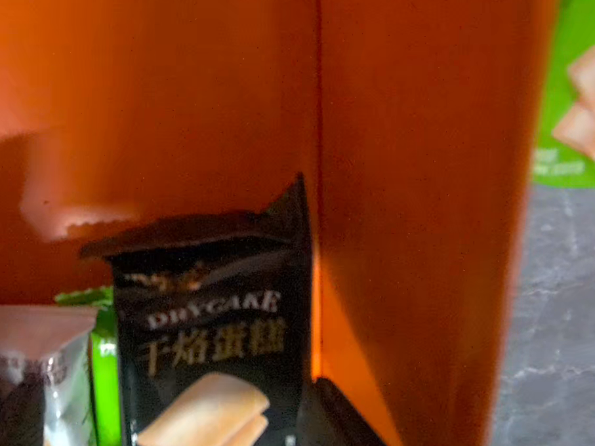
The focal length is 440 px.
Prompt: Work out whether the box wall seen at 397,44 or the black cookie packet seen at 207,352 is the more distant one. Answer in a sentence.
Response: The black cookie packet is deeper.

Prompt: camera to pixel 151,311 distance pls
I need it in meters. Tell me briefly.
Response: Maybe 0.091 m.

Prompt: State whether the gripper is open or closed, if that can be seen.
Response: It can't be told clearly from this photo whether the gripper is open or closed.

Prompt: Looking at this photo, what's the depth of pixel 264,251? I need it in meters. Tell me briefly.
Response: About 0.096 m from the camera.

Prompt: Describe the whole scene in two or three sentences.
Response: The photo looks into an orange container holding a black snack packet labelled "DRYCAKE", with a green packet and a silvery or pinkish packet beside it at the lower left. Outside the container on the right is a grey, marble-patterned surface, with part of another green packet at the top right. The image is slightly blurry, and a dark shape shows at the bottom edge.

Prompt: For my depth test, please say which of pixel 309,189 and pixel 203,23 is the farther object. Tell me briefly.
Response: Probably pixel 309,189.

